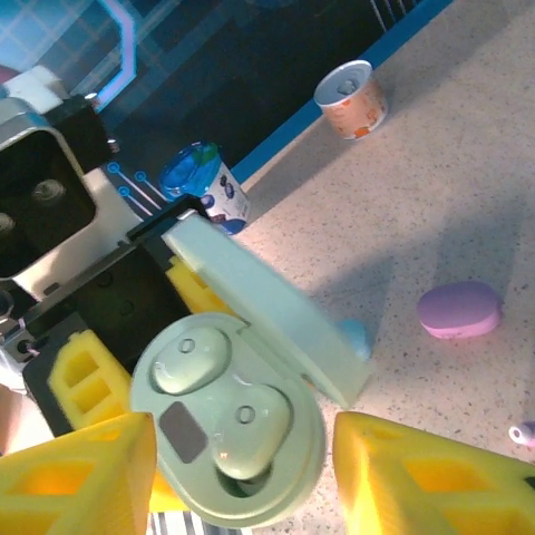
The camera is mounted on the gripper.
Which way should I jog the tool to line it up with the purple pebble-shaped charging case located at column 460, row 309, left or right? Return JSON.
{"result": "right"}

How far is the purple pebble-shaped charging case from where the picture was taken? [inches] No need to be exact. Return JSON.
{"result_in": 13}

